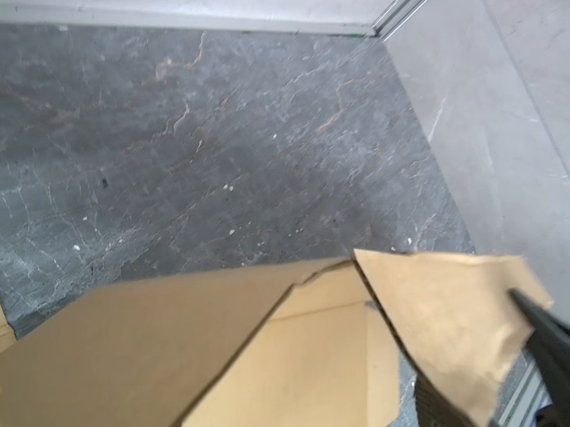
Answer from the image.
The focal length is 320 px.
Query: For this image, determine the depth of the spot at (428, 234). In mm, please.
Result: Approx. 581 mm
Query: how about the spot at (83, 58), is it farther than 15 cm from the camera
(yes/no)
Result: Yes
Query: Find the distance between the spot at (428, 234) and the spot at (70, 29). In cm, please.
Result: Approx. 59.0 cm
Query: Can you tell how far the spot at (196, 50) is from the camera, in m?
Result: Approx. 0.432 m
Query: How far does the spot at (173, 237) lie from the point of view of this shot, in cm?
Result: Approx. 35.9 cm
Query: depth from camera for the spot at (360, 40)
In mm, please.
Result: Approx. 632 mm
